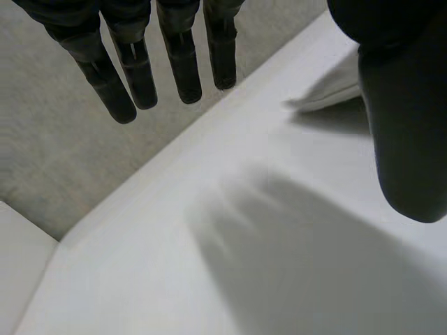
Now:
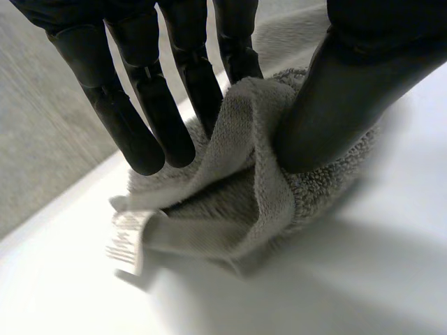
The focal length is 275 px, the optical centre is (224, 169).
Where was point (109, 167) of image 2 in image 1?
[264, 73]
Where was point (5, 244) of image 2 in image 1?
[186, 137]
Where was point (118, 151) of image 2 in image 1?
[267, 61]
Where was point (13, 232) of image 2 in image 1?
[187, 129]
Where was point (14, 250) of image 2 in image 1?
[198, 139]
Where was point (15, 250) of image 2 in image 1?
[200, 139]
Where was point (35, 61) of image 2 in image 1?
out of view
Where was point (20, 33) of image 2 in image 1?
out of view
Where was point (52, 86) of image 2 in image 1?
out of view
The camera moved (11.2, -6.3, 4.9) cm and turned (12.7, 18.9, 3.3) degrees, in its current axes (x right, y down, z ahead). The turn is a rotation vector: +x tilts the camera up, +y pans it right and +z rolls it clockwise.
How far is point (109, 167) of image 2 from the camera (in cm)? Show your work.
Same point in image 1: (264, 73)
Lens distortion: small
With the camera's turn undone = (264, 73) rotated by (-12.7, -18.9, -3.3) degrees = (169, 138)
Shift in x = 169 - 109 = 60 px
Pixels from centre = 169 - 224 = -55 px
Depth = (focal length * move right - pixels from centre * move ahead) / shift = (275 * 11.2 - (-55) * 4.9) / 60 = (3080 - (-269.5)) / 60 = 3349.5 / 60 = 55.8 cm
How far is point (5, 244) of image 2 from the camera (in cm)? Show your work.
Same point in image 1: (186, 137)
Lens distortion: small
With the camera's turn undone = (186, 137) rotated by (-12.7, -18.9, -3.3) degrees = (85, 204)
Shift in x = 85 - 5 = 80 px
Pixels from centre = 85 - 224 = -139 px
Depth = (focal length * move right - pixels from centre * move ahead) / shift = (275 * 11.2 - (-139) * 4.9) / 80 = (3080 - (-681.1)) / 80 = 3761.1 / 80 = 47.0 cm
